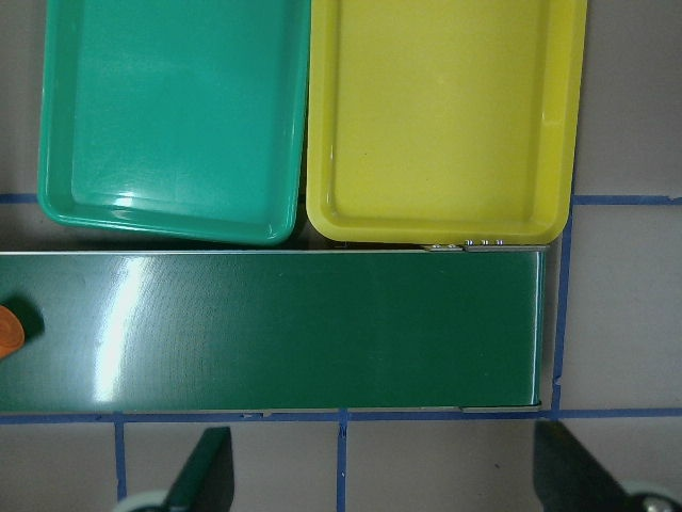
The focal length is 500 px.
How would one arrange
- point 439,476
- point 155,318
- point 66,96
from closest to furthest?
point 155,318 → point 66,96 → point 439,476

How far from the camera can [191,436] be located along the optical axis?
0.548 m

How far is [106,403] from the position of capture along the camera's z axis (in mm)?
465

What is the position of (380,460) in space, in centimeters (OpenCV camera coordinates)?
(4.2, 23.0, 55.9)

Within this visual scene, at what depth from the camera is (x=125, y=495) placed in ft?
1.823

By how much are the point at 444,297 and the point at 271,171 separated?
21.7 centimetres

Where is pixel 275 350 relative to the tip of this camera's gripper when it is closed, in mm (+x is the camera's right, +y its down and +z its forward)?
(-75, 31, 304)

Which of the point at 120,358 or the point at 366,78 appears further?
the point at 366,78

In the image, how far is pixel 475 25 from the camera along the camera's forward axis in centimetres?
50.2

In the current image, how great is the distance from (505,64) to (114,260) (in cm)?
42.8

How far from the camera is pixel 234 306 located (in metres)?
0.458

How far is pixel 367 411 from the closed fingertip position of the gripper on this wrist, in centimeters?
40.2

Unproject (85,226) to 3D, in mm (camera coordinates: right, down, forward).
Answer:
(-257, -29, 495)

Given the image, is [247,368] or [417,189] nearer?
[247,368]

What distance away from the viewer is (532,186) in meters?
0.522

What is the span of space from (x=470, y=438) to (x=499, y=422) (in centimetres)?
3.7

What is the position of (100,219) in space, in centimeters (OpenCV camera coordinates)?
(-24.3, -3.7, 49.6)

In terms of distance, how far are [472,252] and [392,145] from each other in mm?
140

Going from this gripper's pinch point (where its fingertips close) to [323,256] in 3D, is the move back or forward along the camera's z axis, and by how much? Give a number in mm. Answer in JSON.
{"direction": "forward", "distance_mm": 294}

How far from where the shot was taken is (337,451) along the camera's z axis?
55.6 cm

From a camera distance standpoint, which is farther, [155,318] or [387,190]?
[387,190]

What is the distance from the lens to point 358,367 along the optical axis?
46.8cm

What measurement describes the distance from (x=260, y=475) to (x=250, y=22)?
48.3 cm

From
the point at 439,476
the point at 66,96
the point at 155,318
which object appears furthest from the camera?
the point at 439,476

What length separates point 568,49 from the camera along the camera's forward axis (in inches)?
19.19

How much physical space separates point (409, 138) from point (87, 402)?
15.97 inches

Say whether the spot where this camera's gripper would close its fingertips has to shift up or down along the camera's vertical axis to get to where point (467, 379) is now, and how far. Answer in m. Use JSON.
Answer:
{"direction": "down", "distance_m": 0.060}
